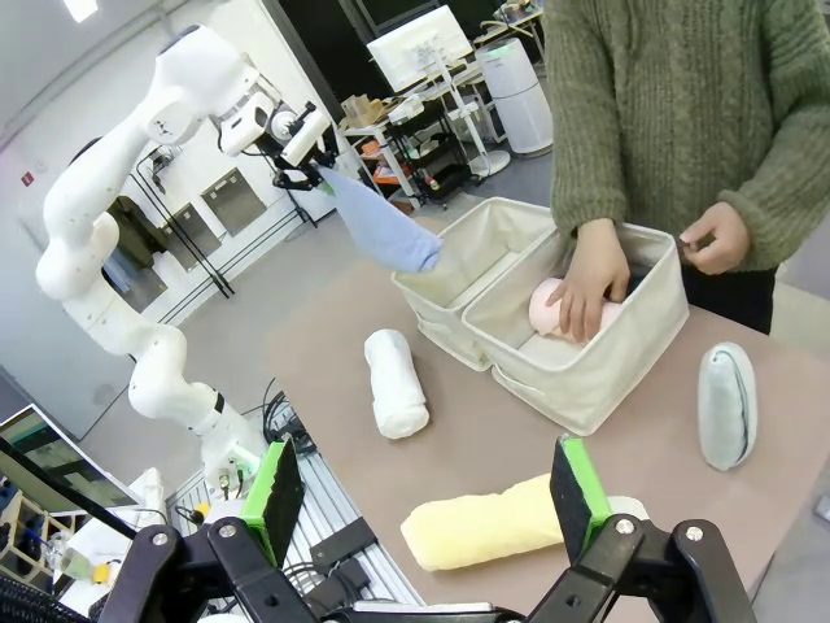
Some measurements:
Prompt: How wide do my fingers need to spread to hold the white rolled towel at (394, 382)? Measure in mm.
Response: Probably around 78 millimetres.

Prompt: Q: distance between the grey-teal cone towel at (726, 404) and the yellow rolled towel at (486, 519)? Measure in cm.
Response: 29.5 centimetres or so.

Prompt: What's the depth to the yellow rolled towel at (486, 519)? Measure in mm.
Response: Roughly 509 millimetres.

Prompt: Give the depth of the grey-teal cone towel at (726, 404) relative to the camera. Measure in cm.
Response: Roughly 40.2 centimetres.

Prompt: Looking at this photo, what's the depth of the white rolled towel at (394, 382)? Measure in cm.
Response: Roughly 76.3 centimetres.

